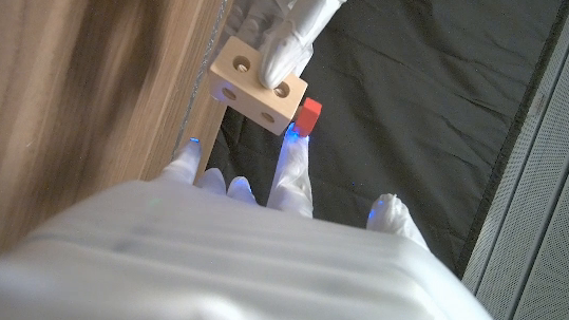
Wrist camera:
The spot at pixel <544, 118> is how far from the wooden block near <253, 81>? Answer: approximately 180.9cm
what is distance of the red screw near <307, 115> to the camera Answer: approximately 14.4cm
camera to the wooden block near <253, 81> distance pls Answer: approximately 15.0cm
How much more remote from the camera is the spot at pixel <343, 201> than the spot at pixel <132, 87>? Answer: approximately 46.7cm
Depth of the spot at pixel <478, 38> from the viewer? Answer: approximately 71.9cm
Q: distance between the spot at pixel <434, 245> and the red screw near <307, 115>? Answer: approximately 77.4cm
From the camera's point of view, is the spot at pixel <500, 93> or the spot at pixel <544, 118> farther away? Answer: the spot at pixel <544, 118>
